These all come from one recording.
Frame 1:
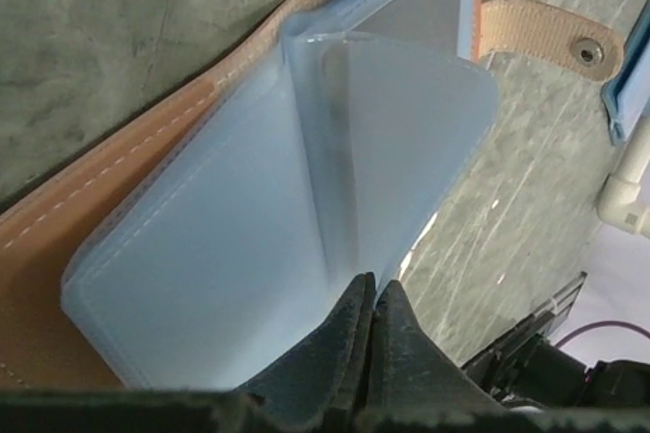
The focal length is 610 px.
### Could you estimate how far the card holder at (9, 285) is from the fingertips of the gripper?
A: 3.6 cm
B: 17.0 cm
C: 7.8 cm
C

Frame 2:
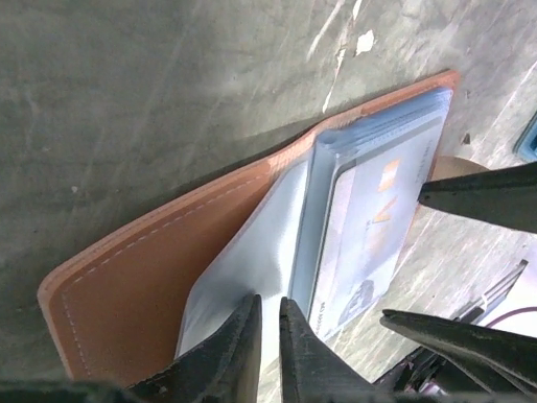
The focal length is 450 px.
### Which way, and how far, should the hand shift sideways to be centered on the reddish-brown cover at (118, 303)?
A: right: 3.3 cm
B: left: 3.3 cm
B

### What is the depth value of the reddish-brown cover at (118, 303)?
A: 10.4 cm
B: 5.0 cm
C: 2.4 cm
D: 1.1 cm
A

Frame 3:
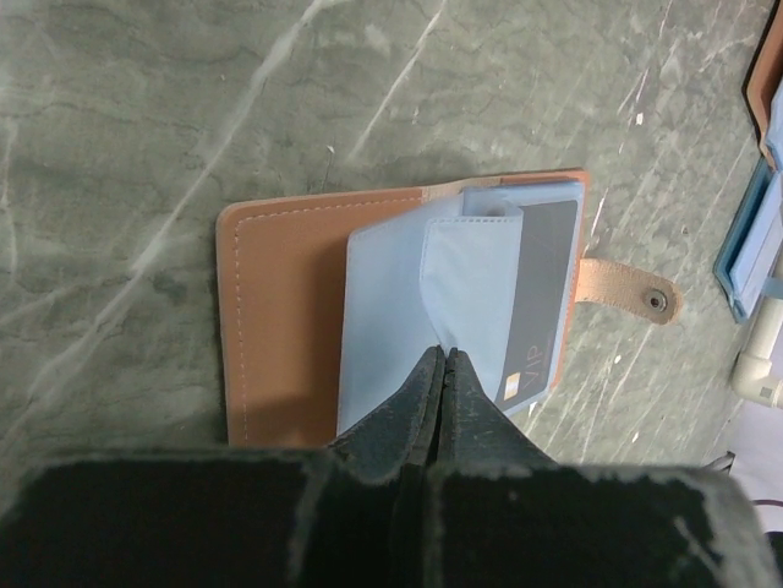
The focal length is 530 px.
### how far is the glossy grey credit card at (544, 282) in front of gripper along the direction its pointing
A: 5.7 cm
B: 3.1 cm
A

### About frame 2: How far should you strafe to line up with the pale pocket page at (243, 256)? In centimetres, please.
left: 0.7 cm

